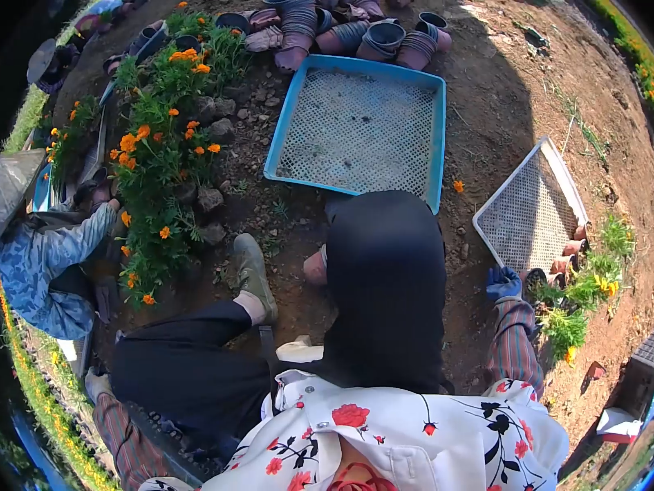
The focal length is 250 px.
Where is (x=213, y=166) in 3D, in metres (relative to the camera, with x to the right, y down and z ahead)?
(-0.291, -0.206, 0.576)

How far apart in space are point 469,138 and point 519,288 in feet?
1.389

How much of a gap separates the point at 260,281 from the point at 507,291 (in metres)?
0.594

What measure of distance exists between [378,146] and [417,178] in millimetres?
128

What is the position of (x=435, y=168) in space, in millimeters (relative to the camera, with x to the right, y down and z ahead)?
(268, -196, 562)

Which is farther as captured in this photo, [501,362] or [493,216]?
[493,216]

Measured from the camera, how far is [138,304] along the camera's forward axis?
0.479 meters

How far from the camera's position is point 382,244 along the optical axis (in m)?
0.206

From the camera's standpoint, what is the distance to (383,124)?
1.974 feet

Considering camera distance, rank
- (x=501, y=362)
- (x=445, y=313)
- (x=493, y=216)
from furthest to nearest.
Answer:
(x=445, y=313) > (x=493, y=216) > (x=501, y=362)

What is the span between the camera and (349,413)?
0.211m

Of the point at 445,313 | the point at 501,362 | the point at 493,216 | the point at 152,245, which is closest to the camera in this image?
the point at 501,362

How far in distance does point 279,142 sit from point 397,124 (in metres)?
0.312

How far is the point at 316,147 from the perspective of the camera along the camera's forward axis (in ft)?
1.942

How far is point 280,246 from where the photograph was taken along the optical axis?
2.139 ft

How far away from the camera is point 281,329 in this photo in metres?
0.661

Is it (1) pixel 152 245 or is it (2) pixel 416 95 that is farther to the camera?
(2) pixel 416 95

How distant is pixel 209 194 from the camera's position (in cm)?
57.3

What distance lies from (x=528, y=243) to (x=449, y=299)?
299mm

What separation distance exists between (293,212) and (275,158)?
14.8 centimetres

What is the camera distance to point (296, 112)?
0.593 m

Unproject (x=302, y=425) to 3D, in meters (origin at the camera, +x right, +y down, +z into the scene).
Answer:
(-0.026, 0.185, 0.209)

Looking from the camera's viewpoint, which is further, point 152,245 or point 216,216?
point 216,216
